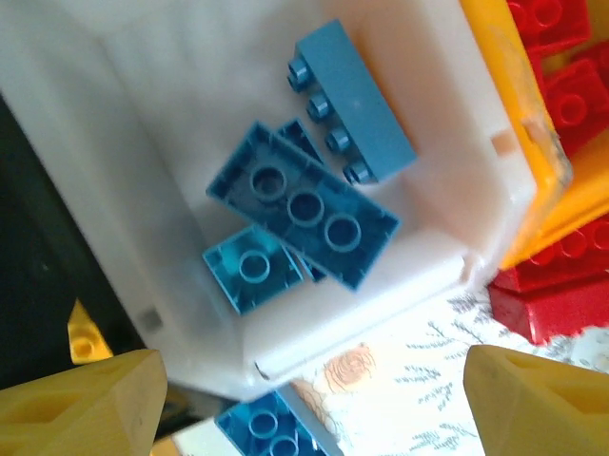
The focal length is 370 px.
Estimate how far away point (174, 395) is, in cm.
11.6
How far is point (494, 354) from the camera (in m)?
0.083
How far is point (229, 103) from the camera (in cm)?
17.1
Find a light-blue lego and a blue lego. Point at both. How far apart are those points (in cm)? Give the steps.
Light-blue lego: pixel (252, 266), depth ~ 15.8 cm
Blue lego: pixel (326, 66), depth ~ 14.2 cm
Difference across the image ~ 8.4 cm
Depth difference = 15.8 - 14.2 = 1.6 cm
Total distance = sqrt(difference across the image**2 + depth difference**2) = sqrt(8.4**2 + 1.6**2) = 8.6 cm
